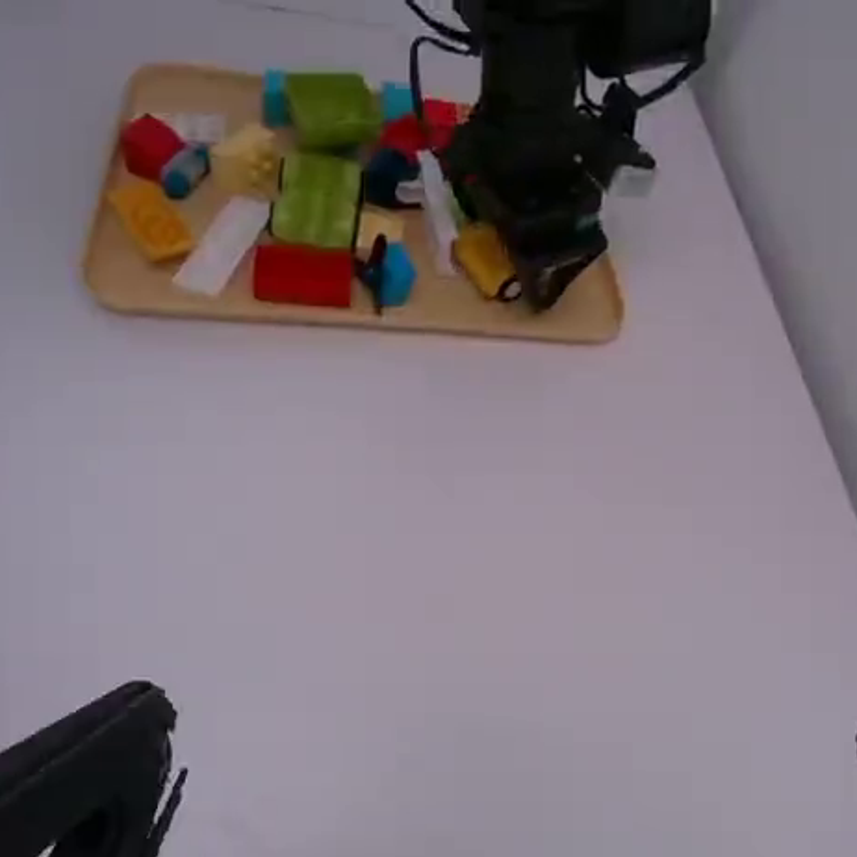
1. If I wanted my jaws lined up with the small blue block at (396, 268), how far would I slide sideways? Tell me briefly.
0.084 m to the left, approximately.
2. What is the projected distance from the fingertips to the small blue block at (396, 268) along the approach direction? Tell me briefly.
About 0.431 m, forward only.
